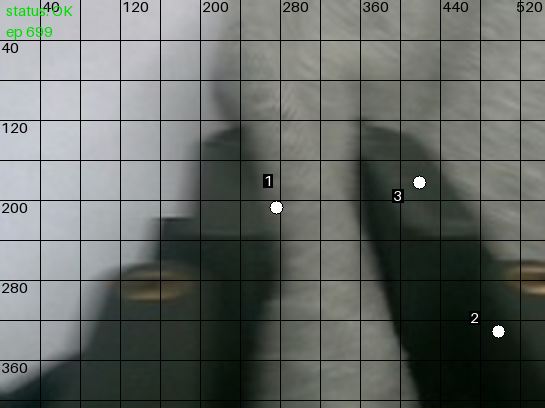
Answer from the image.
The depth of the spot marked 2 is 2.7 inches.
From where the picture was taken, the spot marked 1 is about 3.5 inches away.
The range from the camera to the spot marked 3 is 3.5 inches.
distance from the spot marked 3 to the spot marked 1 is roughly 0.8 inches
